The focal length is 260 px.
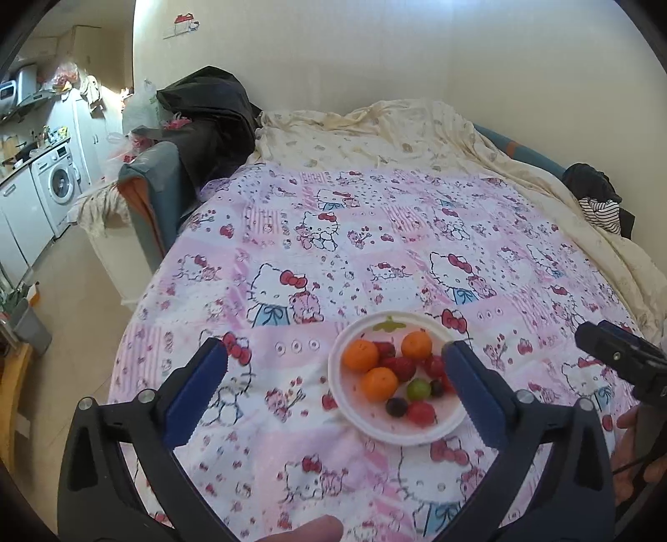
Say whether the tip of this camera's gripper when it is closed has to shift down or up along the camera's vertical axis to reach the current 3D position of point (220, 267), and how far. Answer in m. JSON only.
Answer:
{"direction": "up", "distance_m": 0.036}

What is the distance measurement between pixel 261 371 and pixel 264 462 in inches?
4.55

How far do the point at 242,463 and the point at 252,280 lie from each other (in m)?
0.27

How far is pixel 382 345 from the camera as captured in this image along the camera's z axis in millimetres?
324

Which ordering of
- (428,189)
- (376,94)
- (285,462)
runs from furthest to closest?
(376,94) > (428,189) > (285,462)

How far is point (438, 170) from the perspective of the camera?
95.8cm

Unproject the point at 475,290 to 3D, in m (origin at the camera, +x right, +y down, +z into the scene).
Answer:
(0.256, 0.041, 0.418)

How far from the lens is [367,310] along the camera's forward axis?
0.38 metres

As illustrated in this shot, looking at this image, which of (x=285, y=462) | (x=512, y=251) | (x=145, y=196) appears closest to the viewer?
(x=285, y=462)

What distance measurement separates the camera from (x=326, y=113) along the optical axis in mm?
1268

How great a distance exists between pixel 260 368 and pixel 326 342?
0.304ft

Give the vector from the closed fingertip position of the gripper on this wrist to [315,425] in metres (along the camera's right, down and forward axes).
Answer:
(-0.022, 0.139, 0.113)

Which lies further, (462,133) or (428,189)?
(462,133)

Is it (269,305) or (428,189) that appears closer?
(269,305)

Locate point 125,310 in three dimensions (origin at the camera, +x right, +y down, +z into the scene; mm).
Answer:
(-837, 172, 762)

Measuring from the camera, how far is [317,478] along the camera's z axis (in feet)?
0.66

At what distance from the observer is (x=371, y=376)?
27.9 cm

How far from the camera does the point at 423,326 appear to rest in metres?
0.36

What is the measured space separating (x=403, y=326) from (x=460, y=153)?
3.741ft

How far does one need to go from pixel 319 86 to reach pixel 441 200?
3.700 ft

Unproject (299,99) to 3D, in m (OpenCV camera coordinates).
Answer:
(-0.210, -0.996, 1.282)

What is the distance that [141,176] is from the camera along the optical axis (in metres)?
0.33

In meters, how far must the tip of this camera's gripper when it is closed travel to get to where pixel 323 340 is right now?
0.21

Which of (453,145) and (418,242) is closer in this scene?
(418,242)

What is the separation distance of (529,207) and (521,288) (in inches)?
20.44

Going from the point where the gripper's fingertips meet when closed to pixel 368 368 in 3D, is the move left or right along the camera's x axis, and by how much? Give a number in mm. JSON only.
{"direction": "right", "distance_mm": 41}

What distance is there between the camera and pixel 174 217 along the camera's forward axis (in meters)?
0.45
